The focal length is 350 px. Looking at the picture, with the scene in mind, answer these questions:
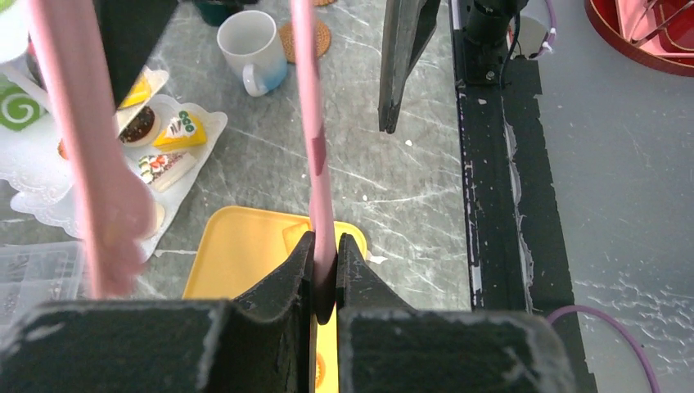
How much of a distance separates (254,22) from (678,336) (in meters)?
0.674

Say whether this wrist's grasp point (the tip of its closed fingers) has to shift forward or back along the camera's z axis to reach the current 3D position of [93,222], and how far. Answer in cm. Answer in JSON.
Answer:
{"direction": "back", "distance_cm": 3.2}

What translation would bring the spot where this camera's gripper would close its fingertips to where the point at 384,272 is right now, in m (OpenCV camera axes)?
(0.055, 0.077, 0.303)

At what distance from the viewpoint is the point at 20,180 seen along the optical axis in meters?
0.371

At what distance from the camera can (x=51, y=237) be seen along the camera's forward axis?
0.505 metres

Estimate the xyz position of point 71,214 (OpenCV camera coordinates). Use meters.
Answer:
(-0.396, 0.022, 0.504)

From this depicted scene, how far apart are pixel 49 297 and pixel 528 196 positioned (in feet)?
2.054

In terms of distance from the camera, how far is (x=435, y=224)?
47.0 cm

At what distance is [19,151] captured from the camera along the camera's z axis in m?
0.394

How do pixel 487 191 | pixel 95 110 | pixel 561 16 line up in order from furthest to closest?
pixel 561 16
pixel 487 191
pixel 95 110

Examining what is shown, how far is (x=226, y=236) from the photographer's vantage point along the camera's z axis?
19.07 inches

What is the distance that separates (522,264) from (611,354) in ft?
0.431

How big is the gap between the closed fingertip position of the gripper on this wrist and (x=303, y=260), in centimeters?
4.2

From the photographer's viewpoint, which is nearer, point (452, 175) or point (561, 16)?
point (452, 175)

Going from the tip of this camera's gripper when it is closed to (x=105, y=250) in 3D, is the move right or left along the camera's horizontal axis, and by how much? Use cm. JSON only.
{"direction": "left", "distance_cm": 7.9}

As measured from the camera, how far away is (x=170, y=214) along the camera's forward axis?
0.494 metres

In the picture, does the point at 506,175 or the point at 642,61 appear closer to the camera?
the point at 506,175

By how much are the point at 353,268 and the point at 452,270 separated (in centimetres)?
37.6

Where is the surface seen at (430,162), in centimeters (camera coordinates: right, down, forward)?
(12.0, -5.2, 50.4)

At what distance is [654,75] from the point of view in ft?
1.719

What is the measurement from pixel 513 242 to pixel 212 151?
44.8 cm

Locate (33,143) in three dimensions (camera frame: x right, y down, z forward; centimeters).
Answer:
(-35.9, -6.3, 40.0)

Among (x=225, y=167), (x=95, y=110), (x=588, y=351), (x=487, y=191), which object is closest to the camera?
(x=95, y=110)

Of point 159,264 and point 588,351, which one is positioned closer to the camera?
point 588,351

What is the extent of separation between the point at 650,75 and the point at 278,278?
0.674 metres

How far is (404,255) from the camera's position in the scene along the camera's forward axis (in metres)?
0.459

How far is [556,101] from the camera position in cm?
52.0
